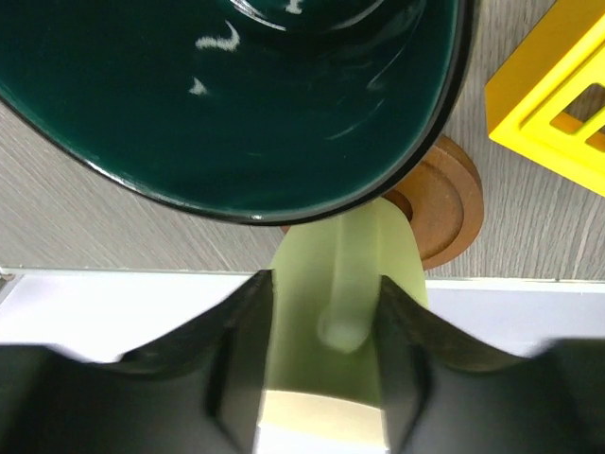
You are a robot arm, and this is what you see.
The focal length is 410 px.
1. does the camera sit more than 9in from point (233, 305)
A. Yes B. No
B
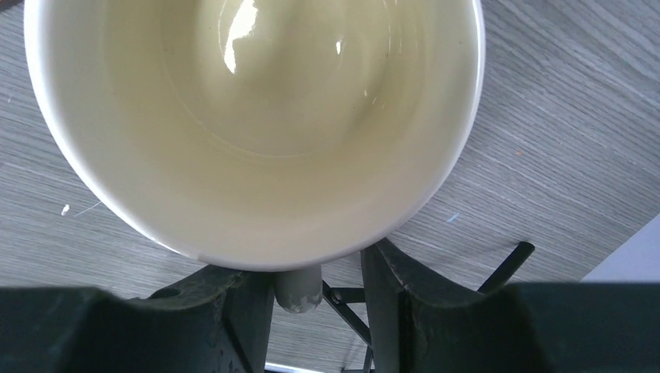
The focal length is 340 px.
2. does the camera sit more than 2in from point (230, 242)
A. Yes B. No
A
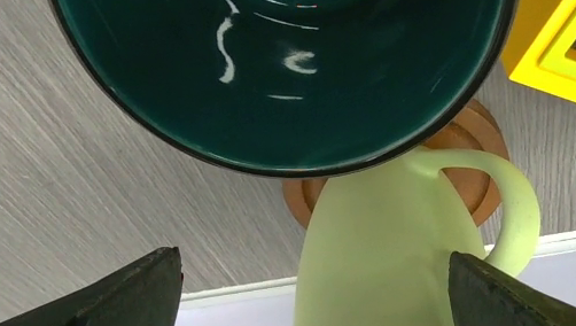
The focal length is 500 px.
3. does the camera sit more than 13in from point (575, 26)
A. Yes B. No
B
